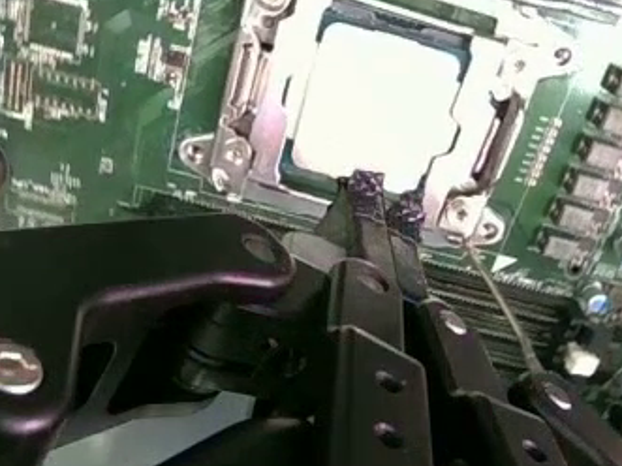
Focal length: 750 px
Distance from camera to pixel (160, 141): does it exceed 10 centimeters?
Yes.

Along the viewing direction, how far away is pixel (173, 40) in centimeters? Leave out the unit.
21

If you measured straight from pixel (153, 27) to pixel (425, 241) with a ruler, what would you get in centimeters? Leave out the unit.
10

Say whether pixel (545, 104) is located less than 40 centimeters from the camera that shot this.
Yes.

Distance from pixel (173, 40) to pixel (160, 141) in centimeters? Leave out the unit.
3

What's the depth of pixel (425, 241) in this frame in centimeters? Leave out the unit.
24

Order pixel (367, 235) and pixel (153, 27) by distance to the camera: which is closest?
pixel (367, 235)

